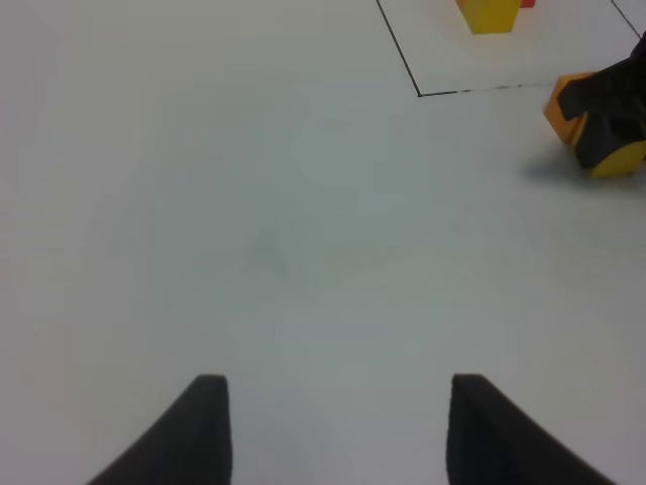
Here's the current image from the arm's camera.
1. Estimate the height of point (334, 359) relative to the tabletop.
Its height is 0.0 cm.
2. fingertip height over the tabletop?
The drop is 23.4 cm.
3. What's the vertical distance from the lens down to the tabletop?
It's 35.0 cm up.
